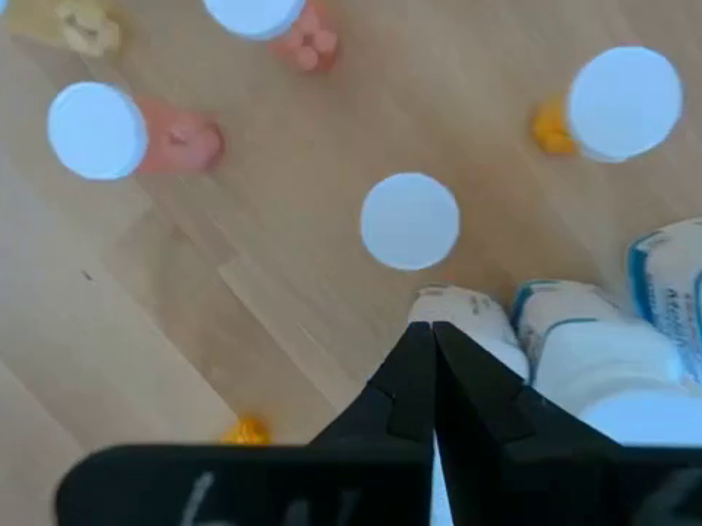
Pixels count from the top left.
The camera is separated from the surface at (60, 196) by 26 cm.
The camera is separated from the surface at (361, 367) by 25 cm.
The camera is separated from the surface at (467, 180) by 17 cm.
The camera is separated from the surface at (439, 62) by 17 cm.
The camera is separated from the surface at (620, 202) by 17 cm.
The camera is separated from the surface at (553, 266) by 17 cm.
